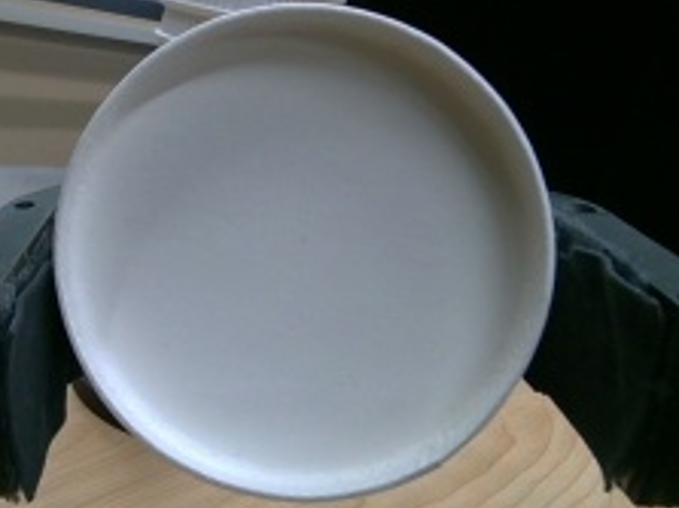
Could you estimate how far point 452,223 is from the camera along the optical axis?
0.095 metres

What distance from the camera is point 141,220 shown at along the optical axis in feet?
0.291

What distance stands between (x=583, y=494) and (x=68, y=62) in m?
1.541

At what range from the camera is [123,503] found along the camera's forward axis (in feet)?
0.852

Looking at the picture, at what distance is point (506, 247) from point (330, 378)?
0.097ft

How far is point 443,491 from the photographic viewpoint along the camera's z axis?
13.26 inches

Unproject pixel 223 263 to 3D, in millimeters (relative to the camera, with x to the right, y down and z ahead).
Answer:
(-16, 1, 92)

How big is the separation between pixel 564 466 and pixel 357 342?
0.339 m

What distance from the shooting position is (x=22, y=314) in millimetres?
74

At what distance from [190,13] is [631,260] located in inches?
8.44

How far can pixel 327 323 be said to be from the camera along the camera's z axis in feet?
0.306

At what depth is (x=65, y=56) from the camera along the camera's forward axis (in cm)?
153.6

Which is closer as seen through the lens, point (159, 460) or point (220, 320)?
point (220, 320)

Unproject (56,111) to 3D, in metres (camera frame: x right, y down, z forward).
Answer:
(-0.717, -0.364, 1.573)

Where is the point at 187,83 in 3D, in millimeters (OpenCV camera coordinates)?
(-21, -23, 88)

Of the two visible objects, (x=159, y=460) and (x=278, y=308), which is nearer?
(x=278, y=308)

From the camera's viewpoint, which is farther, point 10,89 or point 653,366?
point 10,89

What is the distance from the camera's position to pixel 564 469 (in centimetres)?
39.1

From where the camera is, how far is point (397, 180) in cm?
9.5

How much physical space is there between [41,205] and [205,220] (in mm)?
25

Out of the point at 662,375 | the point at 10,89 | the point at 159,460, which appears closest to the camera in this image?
the point at 662,375

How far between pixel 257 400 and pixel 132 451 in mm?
224

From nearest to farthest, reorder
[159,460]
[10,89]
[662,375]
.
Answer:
[662,375] < [159,460] < [10,89]
